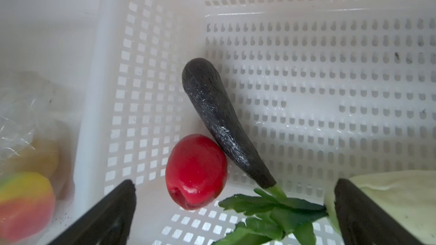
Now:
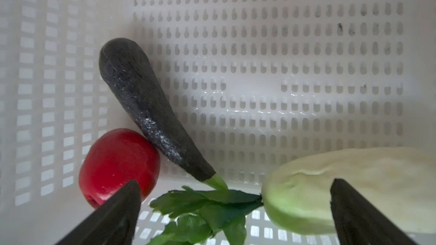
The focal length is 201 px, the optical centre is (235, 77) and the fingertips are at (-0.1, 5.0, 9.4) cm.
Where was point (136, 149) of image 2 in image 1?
[213, 152]
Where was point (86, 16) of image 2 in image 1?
[174, 39]
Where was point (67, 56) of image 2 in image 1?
[160, 70]
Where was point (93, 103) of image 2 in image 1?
[173, 111]
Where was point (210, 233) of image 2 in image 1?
[283, 233]
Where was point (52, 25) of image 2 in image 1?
[154, 46]
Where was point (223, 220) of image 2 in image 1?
[295, 222]
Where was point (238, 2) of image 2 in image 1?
[299, 31]
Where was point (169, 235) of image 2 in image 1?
[248, 229]
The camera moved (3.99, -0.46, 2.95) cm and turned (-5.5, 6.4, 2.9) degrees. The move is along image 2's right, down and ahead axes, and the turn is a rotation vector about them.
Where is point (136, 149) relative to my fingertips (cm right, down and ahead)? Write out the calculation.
Match in image 1: (213, 152)
Lens distortion: small
With the camera's turn undone = (213, 152) rotated by (5.5, -6.4, -2.9) degrees = (194, 133)
Disparity in x = 194 - 136 = 58 px
Pixels from centre = 194 - 235 = -41 px
Depth = (focal length · move right - pixels from centre · move ahead) / disparity = (201 · 3.99 - (-41) · 2.95) / 58 = (801.99 - (-120.95)) / 58 = 922.94 / 58 = 15.9 cm
Right of the camera ≈ -7.9 cm
Down from the camera ≈ 5.3 cm
From the fingertips = (right, down, depth) - fingertips = (-7.9, 5.3, 15.9) - (-0.1, 5.0, 9.4) = (-7.8, 0.3, 6.5) cm
Would the fingertips close on that exact spot? no
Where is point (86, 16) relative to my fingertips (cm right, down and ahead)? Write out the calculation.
Match in image 1: (174, 39)
Lens distortion: small
With the camera's turn undone = (174, 39) rotated by (5.5, -6.4, -2.9) degrees = (144, 20)
Disparity in x = 144 - 86 = 58 px
Pixels from centre = 144 - 235 = -91 px
Depth = (focal length · move right - pixels from centre · move ahead) / disparity = (201 · 3.99 - (-91) · 2.95) / 58 = (801.99 - (-268.45)) / 58 = 1070.44 / 58 = 18.5 cm
Right of the camera ≈ -13.8 cm
Down from the camera ≈ -5.3 cm
From the fingertips = (right, down, depth) - fingertips = (-13.8, -5.3, 18.5) - (-0.1, 5.0, 9.4) = (-13.7, -10.3, 9.1) cm
Would the fingertips close on that exact spot? no
